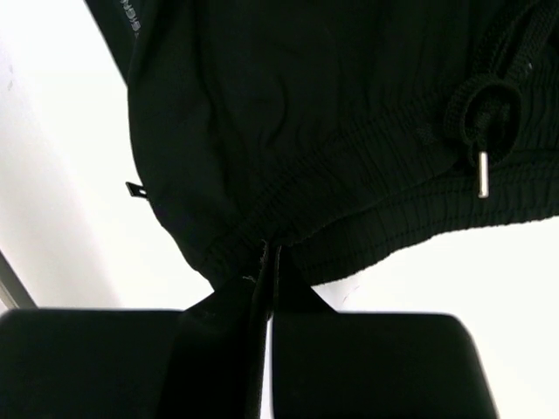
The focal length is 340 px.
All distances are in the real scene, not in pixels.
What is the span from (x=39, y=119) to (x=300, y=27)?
0.138m

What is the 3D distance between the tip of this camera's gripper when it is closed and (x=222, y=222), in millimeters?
33

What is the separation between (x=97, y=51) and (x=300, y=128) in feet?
0.338

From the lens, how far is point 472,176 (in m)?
0.170

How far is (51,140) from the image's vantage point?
0.176 m

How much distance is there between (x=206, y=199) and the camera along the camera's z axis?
0.539 ft

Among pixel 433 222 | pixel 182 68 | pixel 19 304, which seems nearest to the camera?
pixel 182 68

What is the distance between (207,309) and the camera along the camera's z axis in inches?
3.08

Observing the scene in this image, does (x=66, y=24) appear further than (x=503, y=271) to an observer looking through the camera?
No

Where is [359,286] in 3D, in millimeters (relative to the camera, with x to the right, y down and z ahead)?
(44, 48, 208)

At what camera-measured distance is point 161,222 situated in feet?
0.556

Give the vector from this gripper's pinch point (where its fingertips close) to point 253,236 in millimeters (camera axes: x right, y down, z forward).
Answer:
(-10, -5, 15)

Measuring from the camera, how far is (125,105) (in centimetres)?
17.0

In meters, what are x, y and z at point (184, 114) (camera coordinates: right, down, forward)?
(-0.047, -0.042, 0.158)

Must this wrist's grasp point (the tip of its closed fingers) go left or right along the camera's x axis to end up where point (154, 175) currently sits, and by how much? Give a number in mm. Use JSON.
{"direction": "left", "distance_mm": 58}

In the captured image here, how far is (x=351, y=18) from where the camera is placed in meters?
0.148

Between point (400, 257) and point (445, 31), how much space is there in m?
0.118

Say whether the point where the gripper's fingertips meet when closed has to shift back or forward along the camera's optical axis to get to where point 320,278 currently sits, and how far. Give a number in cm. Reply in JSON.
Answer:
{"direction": "forward", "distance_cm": 3.4}

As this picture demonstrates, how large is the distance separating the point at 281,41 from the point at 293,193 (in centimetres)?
6.8

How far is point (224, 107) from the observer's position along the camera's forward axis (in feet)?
0.525

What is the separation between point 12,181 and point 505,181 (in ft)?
0.848

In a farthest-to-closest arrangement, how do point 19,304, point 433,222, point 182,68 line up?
1. point 19,304
2. point 433,222
3. point 182,68

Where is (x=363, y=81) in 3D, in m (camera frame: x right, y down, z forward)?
(0.035, -0.057, 0.156)

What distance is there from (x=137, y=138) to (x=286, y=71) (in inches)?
2.99

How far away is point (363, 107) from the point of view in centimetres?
15.9

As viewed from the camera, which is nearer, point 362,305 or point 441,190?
point 441,190

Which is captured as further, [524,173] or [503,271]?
[503,271]
